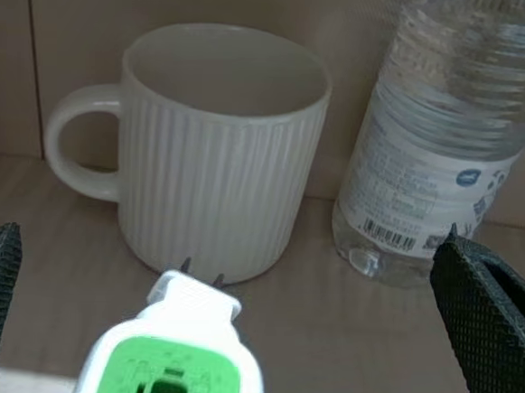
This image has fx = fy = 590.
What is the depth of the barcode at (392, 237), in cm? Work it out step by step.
Real size: about 2.6 cm
Opposite edges: (363, 225), (412, 246)
Size in pixels = sqrt((412 - 363)^2 + (246 - 225)^2) = 53 px
Depth = focal length * real size / size in pixels = 590 * 2.6 / 53 = 28.9 cm
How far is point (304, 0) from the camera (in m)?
0.288
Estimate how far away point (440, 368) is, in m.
0.272
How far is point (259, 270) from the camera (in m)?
0.300
